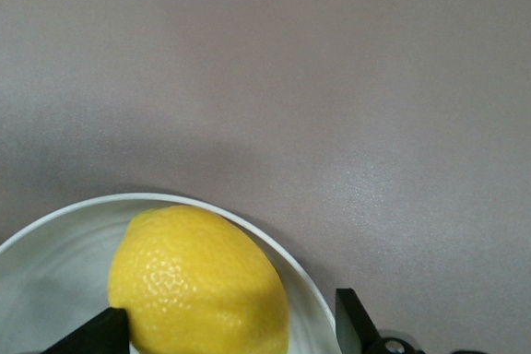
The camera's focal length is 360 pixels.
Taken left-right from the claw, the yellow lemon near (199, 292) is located 1 cm to the left.
